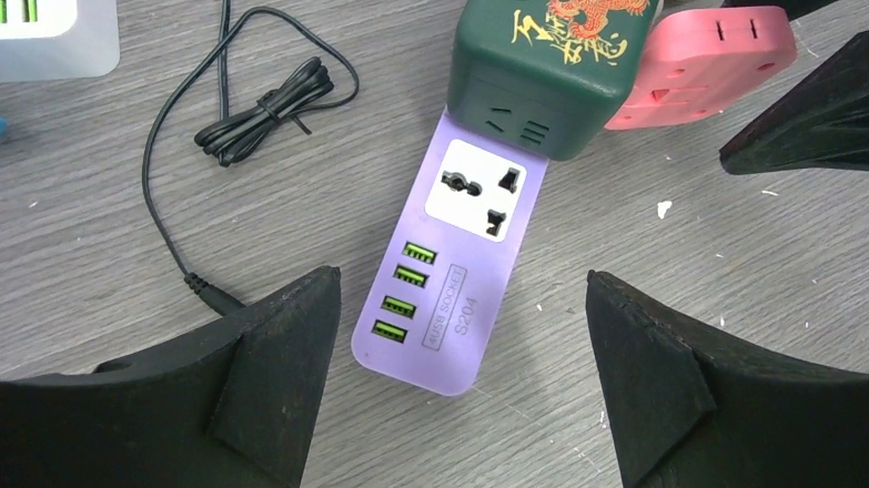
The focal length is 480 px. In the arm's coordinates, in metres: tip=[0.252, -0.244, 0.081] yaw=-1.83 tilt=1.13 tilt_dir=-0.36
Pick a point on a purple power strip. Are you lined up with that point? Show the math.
Purple power strip: pixel (423, 329)
Going straight down, the gripper lands at: (445, 293)
Error right in the picture ≈ -0.008 m
Error up in the picture ≈ -0.013 m
Picture right, in the arm's axes = (cos(yaw), sin(yaw)) = (cos(-1.83), sin(-1.83)) = (-0.256, -0.967)
Picture up, in the arm's axes = (-sin(yaw), cos(yaw)) = (0.967, -0.256)
Move = error right · picture right + error up · picture up = -0.008 · (-0.256, -0.967) + (-0.013) · (0.967, -0.256) = (-0.011, 0.011) m
Target = tip + move = (0.252, -0.244) + (-0.011, 0.011) = (0.241, -0.233) m
Length of the move = √((-0.011)² + 0.011²) = 0.016 m
Lined up (within 0.02 m)? 0.016 < 0.02, so yes
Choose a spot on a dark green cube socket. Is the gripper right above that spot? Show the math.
Dark green cube socket: pixel (559, 10)
Going straight down, the gripper lands at: (445, 293)
Error right in the picture ≈ 0.025 m
Error up in the picture ≈ 0.079 m
Picture right, in the arm's axes = (cos(yaw), sin(yaw)) = (cos(-1.83), sin(-1.83)) = (-0.256, -0.967)
Picture up, in the arm's axes = (-sin(yaw), cos(yaw)) = (0.967, -0.256)
Move = error right · picture right + error up · picture up = 0.025 · (-0.256, -0.967) + 0.079 · (0.967, -0.256) = (0.070, -0.044) m
Target = tip + move = (0.252, -0.244) + (0.070, -0.044) = (0.322, -0.288) m
Length of the move = √(0.070² + (-0.044)²) = 0.083 m
Lined up (within 0.02 m)? 0.083 ≥ 0.02, so no
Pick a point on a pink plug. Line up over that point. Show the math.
Pink plug: pixel (717, 50)
Going straight down, the gripper lands at: (445, 293)
Error right in the picture ≈ 0.079 m
Error up in the picture ≈ 0.073 m
Picture right, in the arm's axes = (cos(yaw), sin(yaw)) = (cos(-1.83), sin(-1.83)) = (-0.256, -0.967)
Picture up, in the arm's axes = (-sin(yaw), cos(yaw)) = (0.967, -0.256)
Move = error right · picture right + error up · picture up = 0.079 · (-0.256, -0.967) + 0.073 · (0.967, -0.256) = (0.050, -0.095) m
Target = tip + move = (0.252, -0.244) + (0.050, -0.095) = (0.302, -0.339) m
Length of the move = √(0.050² + (-0.095)²) = 0.107 m
Already lined up (within 0.02 m)? 0.107 ≥ 0.02, so no
